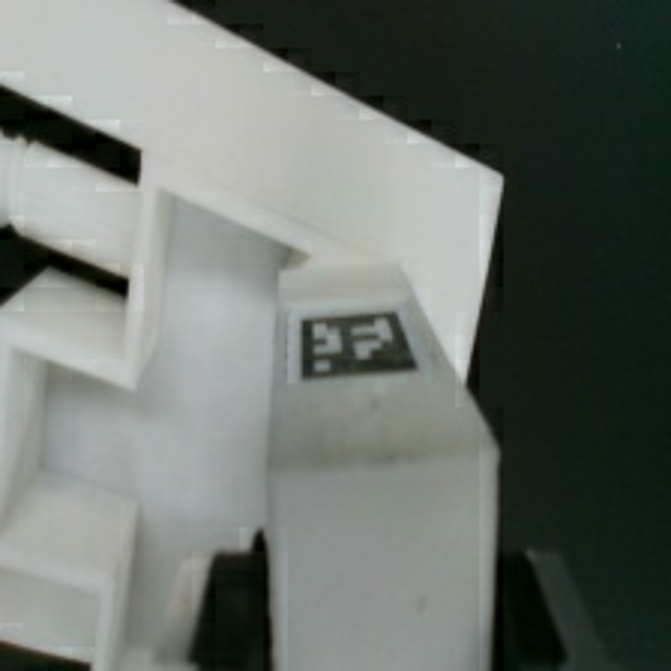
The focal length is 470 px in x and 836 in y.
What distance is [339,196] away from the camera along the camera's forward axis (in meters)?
0.126

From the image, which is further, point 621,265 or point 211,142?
point 621,265

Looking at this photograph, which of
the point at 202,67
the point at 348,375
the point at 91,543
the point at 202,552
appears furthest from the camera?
the point at 202,552

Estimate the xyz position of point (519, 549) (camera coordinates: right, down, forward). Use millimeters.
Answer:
(70, 48, 184)

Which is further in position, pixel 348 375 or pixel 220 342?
pixel 220 342

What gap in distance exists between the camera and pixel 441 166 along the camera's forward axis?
12.8cm

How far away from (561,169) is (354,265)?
0.272ft

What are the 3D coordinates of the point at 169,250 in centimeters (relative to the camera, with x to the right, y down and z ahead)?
(-5.4, -1.4, 15.0)

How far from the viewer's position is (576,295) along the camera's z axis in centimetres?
17.1

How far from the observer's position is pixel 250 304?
6.14 inches

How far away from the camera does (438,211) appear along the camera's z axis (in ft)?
0.425

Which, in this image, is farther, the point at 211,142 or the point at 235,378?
the point at 235,378

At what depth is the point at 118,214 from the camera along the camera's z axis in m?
0.129

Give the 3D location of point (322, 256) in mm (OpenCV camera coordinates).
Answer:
(-5, -11, 129)

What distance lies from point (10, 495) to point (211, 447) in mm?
57

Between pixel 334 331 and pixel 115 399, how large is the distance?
10.1cm

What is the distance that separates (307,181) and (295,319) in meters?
0.041

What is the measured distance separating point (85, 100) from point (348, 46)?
0.075 m

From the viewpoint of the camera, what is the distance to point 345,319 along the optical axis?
9.7cm

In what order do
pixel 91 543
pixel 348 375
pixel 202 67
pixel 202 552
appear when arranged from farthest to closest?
pixel 202 552
pixel 91 543
pixel 202 67
pixel 348 375

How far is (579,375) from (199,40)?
14.6cm

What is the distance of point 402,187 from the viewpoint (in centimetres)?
12.7

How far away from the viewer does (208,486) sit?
0.163 meters
